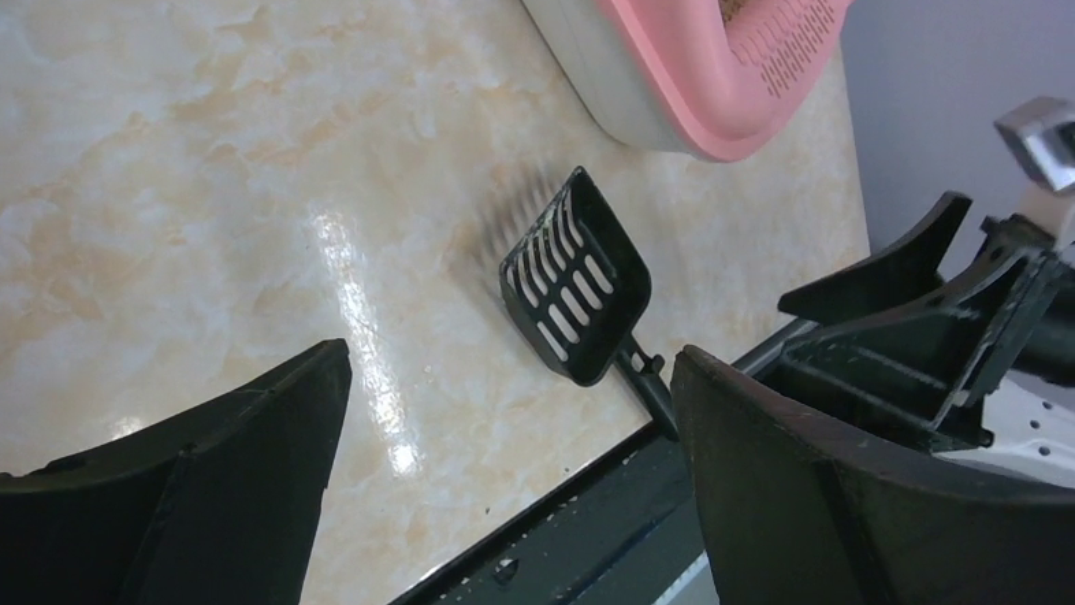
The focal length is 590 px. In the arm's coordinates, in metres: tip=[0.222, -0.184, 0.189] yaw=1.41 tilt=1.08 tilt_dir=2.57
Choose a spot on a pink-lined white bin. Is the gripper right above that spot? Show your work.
Pink-lined white bin: at (689, 84)
Spot straight below the gripper: (290, 343)
Error right in the picture ≈ 0.186 m
Error up in the picture ≈ 0.145 m
Picture right, in the arm's axes = (cos(yaw), sin(yaw)) = (cos(1.41), sin(1.41)) = (0.160, 0.987)
Picture up, in the arm's axes = (-sin(yaw), cos(yaw)) = (-0.987, 0.160)
Move = error right × picture right + error up × picture up = 0.186 × (0.160, 0.987) + 0.145 × (-0.987, 0.160) = (-0.113, 0.207) m
Target = tip + move = (0.222, -0.184) + (-0.113, 0.207) = (0.109, 0.023) m
Distance to move = √((-0.113)² + 0.207²) = 0.236 m
Lined up (within 0.02 m)? 0.236 ≥ 0.02, so no
